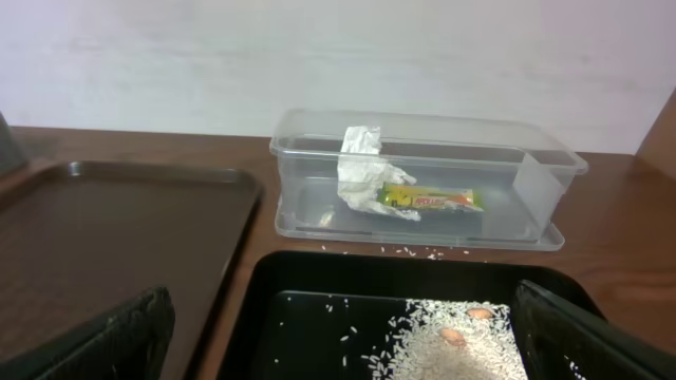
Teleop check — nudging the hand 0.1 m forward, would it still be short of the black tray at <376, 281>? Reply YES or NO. YES
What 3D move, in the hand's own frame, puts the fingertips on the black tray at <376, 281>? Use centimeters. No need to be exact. In the gripper's own frame, the offset from the fingertips to the black tray at <376, 281> is 4 cm right, 13 cm down and 17 cm forward.
